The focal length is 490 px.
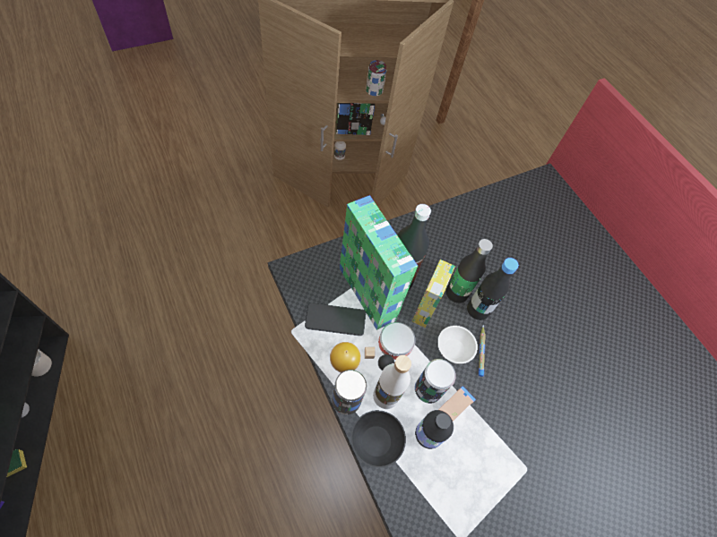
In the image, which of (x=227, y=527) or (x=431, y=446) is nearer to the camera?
(x=431, y=446)

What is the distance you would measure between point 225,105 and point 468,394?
2.114 meters

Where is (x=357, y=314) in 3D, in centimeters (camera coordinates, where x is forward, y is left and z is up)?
(119.7, 0.3, -11.3)

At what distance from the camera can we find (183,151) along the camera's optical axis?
240.9 cm

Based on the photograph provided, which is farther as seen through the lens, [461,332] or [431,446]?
[461,332]

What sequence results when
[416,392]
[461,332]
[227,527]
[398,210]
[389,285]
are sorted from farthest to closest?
[398,210]
[227,527]
[461,332]
[416,392]
[389,285]

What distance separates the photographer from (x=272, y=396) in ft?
6.097

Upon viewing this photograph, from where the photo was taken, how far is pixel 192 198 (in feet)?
7.469

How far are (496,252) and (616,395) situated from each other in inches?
17.86

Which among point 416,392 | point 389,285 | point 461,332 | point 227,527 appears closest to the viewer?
point 389,285

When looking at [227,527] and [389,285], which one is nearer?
[389,285]

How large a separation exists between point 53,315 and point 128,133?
0.995 metres

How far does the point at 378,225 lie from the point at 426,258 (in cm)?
33.6

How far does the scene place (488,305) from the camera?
115.7 centimetres

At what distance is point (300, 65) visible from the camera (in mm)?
1731

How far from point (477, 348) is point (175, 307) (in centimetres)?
133.4

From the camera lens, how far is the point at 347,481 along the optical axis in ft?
5.692

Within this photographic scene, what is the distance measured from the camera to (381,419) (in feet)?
3.509

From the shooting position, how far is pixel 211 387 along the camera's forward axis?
72.93 inches

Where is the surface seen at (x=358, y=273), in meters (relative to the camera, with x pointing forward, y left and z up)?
(1.138, -0.001, -0.012)

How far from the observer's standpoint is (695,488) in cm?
107.5

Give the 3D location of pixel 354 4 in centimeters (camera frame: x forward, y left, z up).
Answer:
(186.5, 1.5, 101.2)

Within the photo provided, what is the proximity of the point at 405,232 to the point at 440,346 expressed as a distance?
29.8 cm
